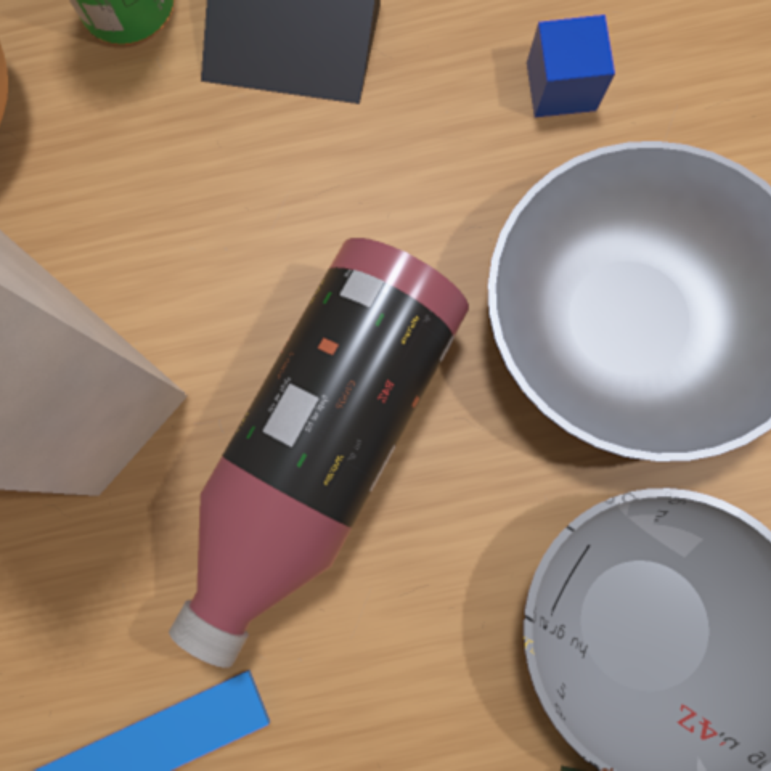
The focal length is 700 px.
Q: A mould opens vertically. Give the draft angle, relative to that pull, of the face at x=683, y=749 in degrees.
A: 41 deg
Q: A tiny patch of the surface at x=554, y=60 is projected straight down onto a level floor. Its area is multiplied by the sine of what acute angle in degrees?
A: 90 deg
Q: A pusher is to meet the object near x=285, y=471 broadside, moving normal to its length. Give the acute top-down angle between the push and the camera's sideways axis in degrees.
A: 31 deg
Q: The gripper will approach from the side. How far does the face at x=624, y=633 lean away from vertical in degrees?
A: 90 deg
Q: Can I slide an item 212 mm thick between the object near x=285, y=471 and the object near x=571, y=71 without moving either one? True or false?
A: false
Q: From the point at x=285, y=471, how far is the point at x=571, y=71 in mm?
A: 229 mm
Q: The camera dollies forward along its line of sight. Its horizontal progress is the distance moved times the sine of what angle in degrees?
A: 10 deg
